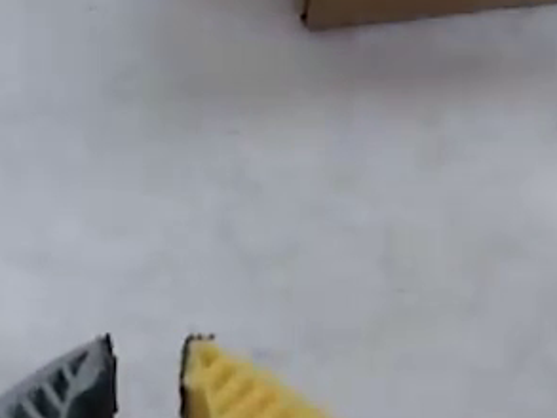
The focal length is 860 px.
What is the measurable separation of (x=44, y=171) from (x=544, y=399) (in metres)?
0.111

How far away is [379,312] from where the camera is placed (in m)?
0.174

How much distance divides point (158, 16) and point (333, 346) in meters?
0.091

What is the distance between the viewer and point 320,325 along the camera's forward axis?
173 mm

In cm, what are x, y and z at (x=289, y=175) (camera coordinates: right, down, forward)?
(0.2, -0.7, 18.7)

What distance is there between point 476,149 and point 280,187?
4.3 centimetres

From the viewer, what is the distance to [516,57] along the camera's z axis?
8.03 inches

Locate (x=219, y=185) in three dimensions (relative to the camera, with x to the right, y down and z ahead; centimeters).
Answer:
(-1.3, -0.5, 18.6)

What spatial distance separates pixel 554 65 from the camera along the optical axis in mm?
204

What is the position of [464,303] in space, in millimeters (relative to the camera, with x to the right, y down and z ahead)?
(37, 19, 176)

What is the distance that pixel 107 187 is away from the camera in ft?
0.606

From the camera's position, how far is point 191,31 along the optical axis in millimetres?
204

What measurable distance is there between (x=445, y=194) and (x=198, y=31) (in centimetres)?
6.9

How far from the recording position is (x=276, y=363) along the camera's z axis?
0.555 ft

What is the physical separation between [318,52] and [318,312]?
64 millimetres

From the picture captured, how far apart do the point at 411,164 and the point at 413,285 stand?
2.8cm

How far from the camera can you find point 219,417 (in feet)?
0.381

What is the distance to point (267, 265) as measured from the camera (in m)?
0.178
